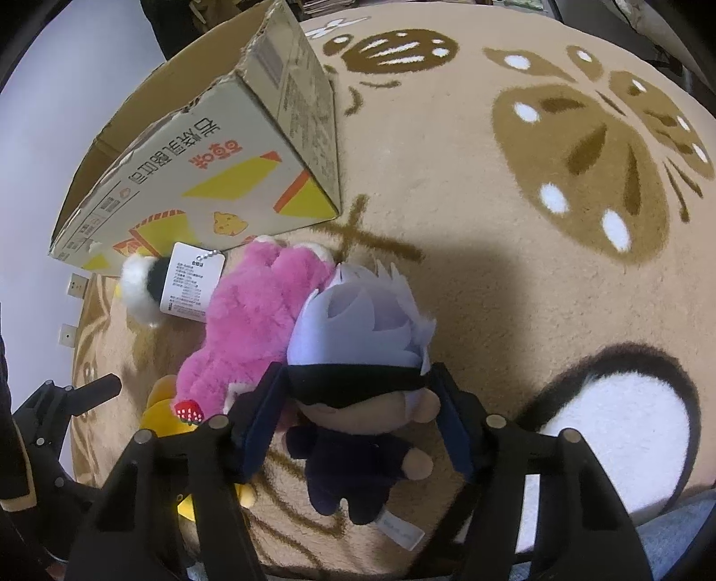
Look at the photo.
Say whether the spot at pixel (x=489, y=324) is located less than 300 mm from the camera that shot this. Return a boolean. True
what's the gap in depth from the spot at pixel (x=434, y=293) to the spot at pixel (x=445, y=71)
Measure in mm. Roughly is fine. Approx. 32 mm
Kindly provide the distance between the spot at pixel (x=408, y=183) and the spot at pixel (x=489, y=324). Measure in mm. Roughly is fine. Approx. 93 mm
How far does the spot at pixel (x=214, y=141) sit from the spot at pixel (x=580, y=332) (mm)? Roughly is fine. Approx. 191 mm
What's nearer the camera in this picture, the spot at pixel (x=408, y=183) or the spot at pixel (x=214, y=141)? The spot at pixel (x=214, y=141)
